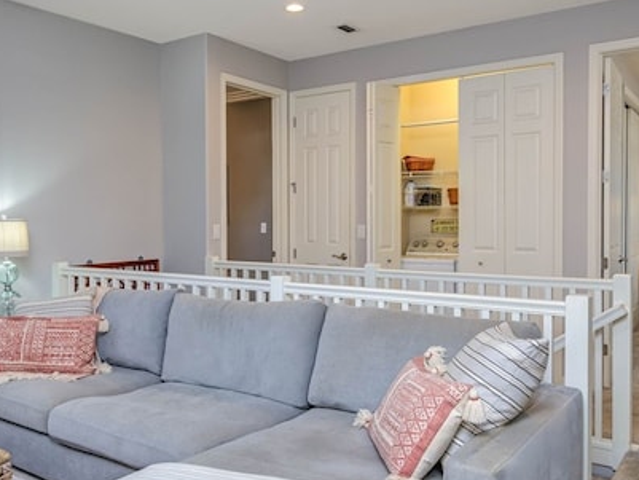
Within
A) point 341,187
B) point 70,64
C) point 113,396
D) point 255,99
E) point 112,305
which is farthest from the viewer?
point 255,99

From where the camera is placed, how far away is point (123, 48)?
4707 mm

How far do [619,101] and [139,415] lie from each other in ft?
14.0

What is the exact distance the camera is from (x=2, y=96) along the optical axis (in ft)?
12.7

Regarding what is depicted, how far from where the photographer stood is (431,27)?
15.5 ft

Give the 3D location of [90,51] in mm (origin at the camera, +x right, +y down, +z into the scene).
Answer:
(-1786, -1463, 4450)

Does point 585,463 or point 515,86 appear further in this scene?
point 515,86

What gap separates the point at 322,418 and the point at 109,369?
1.32m

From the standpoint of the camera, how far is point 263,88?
17.6 feet

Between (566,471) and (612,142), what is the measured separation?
3.23 metres

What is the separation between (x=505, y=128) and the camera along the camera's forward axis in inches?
189

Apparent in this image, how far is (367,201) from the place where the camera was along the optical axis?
530 cm

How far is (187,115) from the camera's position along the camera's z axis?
4.87m

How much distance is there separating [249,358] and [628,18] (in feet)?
11.5

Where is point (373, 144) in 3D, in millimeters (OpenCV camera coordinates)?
(468, -843, 5262)

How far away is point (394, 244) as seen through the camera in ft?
18.1

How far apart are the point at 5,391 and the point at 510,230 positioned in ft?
12.1

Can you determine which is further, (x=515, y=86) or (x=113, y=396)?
(x=515, y=86)

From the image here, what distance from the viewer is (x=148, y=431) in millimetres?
2261

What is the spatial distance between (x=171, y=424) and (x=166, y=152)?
3.19 meters

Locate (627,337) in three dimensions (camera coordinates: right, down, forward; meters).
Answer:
(1.47, 0.46, 3.02)

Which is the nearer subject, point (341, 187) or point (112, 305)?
point (112, 305)

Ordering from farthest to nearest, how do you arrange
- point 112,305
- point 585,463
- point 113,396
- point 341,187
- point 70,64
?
point 341,187, point 70,64, point 112,305, point 113,396, point 585,463
